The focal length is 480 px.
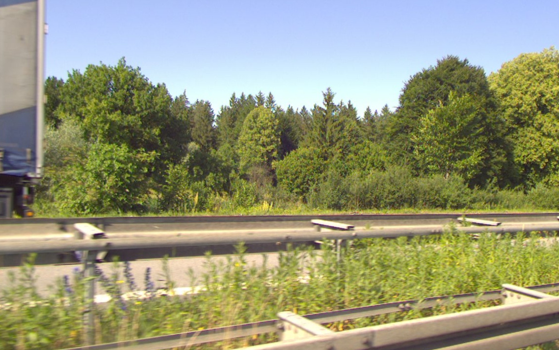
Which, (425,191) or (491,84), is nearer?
(425,191)

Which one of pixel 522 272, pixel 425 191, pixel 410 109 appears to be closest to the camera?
pixel 522 272

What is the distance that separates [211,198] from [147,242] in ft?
51.0

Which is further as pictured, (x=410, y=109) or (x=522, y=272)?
(x=410, y=109)

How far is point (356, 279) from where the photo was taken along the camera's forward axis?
3.36m

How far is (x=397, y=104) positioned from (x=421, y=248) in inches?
2635

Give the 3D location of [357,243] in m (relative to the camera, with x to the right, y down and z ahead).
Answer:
(0.69, 0.58, 4.26)

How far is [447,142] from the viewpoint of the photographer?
28.4 meters

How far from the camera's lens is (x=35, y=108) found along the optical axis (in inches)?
262

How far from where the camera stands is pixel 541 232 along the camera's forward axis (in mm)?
5125

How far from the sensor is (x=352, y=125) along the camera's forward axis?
68594 mm

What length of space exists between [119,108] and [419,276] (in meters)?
5.16

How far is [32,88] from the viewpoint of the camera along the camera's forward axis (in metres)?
6.68

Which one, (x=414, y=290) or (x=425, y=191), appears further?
(x=425, y=191)

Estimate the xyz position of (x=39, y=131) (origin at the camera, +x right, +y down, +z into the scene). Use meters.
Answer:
(-3.34, -0.59, 6.67)

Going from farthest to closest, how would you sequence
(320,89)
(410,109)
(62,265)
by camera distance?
(320,89) > (410,109) > (62,265)

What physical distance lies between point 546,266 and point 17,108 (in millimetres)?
6580

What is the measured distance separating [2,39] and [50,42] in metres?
0.60

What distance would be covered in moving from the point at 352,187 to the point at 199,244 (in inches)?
746

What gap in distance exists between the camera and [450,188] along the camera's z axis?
2454cm

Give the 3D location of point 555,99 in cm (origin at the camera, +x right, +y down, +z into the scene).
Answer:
(3806, -1003, 6737)

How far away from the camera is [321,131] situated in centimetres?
6866

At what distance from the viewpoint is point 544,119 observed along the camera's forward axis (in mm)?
67605
